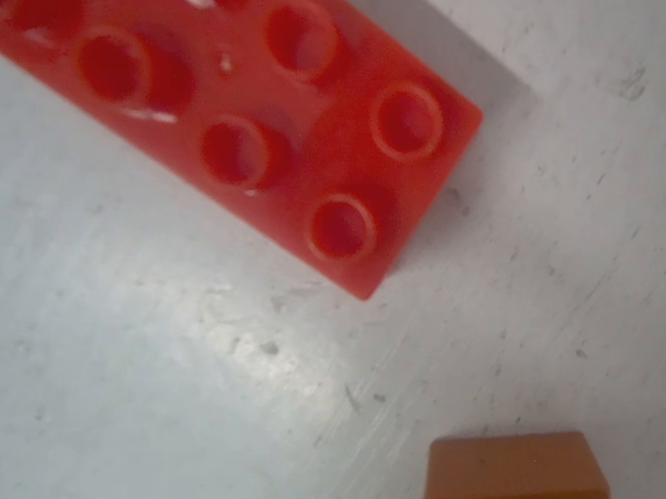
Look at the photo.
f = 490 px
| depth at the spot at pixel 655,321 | 0.081 m |
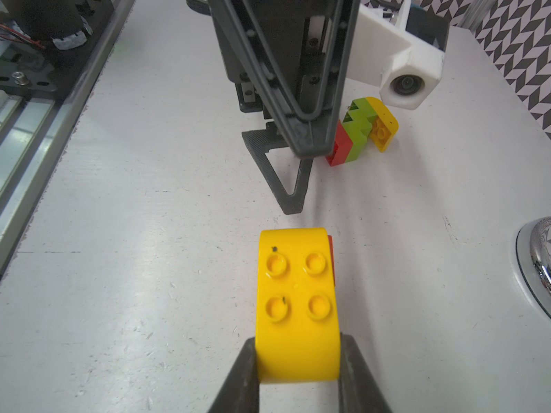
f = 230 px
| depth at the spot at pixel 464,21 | 0.591 m |
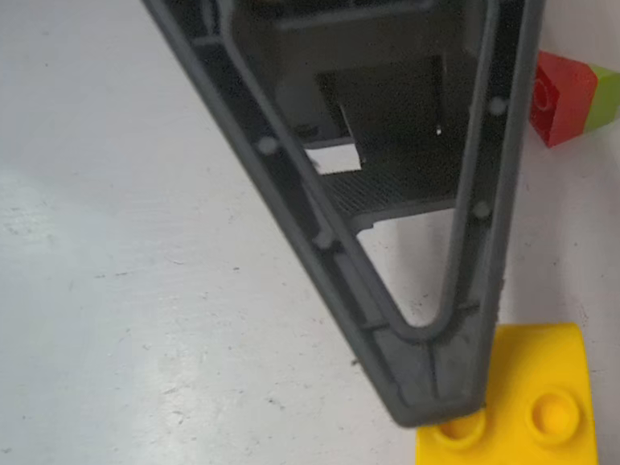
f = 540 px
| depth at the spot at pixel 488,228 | 0.087 m |
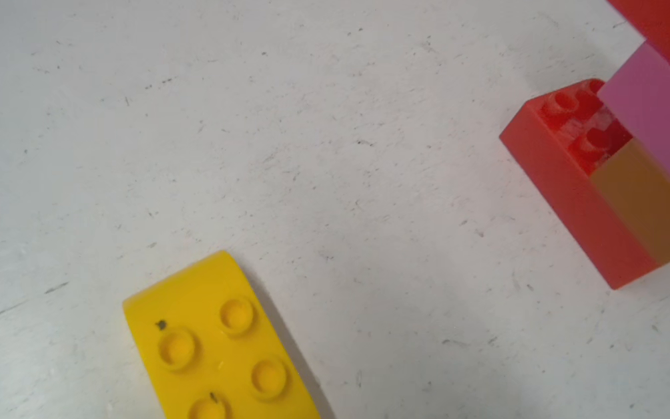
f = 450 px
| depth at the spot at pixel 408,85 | 0.190 m |
